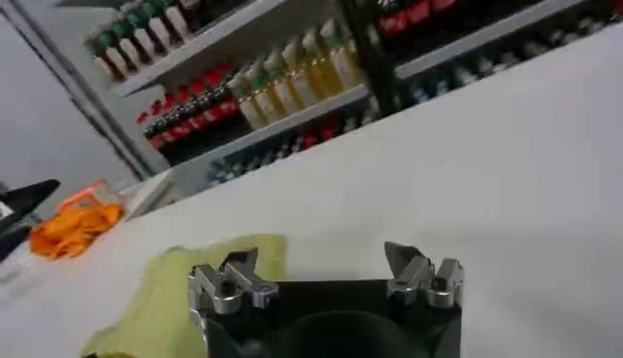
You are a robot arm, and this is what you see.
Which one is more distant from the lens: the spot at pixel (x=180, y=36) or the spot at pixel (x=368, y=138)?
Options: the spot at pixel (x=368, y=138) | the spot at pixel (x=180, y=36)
the spot at pixel (x=180, y=36)

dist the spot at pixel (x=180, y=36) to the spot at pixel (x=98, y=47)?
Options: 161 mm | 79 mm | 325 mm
325 mm

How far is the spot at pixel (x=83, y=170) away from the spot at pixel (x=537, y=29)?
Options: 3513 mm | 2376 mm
2376 mm

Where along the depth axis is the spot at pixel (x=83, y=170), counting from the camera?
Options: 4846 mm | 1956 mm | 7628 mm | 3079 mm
1956 mm

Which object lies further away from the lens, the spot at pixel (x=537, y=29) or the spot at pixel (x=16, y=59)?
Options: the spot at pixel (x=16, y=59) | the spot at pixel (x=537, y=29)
the spot at pixel (x=16, y=59)

